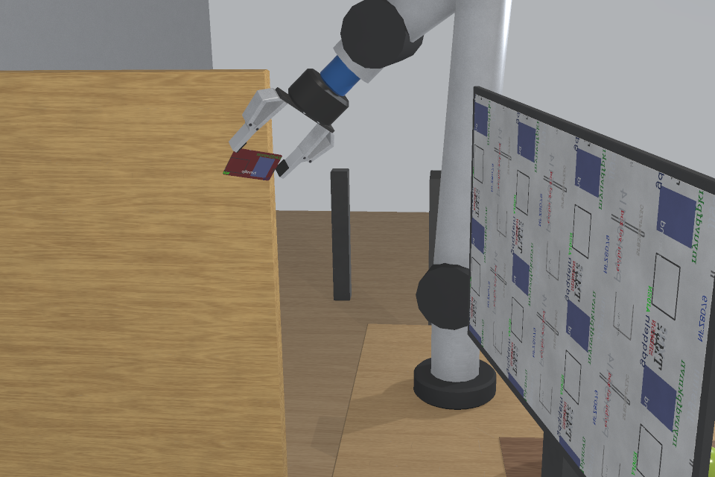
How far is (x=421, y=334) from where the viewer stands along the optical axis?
1.595 metres

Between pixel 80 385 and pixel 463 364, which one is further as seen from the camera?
pixel 80 385

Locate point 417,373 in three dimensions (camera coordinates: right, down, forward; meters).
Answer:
(0.094, 0.212, 1.362)

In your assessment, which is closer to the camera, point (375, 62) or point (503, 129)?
point (503, 129)

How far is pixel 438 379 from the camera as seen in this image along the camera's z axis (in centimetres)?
134.2

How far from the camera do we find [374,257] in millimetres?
4823

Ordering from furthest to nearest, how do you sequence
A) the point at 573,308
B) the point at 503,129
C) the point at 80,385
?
the point at 80,385 → the point at 503,129 → the point at 573,308

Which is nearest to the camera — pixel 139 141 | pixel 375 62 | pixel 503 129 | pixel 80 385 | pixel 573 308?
pixel 573 308

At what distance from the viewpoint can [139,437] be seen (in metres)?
2.034

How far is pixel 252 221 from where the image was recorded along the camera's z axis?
1.845m

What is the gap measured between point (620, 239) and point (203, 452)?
148.2 cm

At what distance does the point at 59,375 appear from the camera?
6.581 ft

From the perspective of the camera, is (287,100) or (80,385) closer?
(287,100)

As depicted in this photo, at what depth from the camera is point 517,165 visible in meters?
0.995

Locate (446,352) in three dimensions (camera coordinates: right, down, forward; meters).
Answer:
(0.136, 0.174, 1.323)

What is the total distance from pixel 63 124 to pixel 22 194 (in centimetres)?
18.9

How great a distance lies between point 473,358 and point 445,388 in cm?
6.5

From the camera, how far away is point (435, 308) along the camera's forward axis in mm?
1290

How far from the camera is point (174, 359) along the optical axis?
196.3 centimetres

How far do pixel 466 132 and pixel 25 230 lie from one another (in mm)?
1127

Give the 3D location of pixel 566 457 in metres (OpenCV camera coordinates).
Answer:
(0.220, 0.231, 0.916)

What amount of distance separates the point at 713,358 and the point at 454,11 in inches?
28.64

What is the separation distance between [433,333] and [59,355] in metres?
1.040
